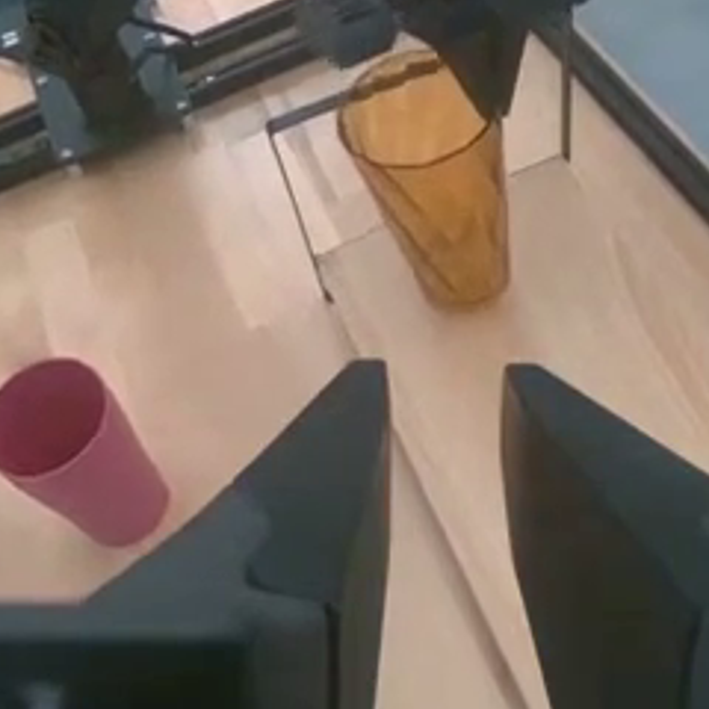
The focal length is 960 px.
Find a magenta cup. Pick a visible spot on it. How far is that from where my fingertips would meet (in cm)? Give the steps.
Where the fingertips would meet: pixel (460, 425), depth ~ 10.9 cm
Magenta cup: pixel (93, 450), depth ~ 52.3 cm
Forward = object depth - fingertip depth = 52.3 - 10.9 = 41.4 cm
Right of the fingertips ~ -16.0 cm
Down from the fingertips ~ 8.4 cm
Distance = sqrt(forward**2 + right**2 + down**2) = sqrt(41.4**2 + (-16.0)**2 + 8.4**2) = 45.2 cm
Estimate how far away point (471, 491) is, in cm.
56.8
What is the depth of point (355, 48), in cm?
45.6
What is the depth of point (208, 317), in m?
0.729
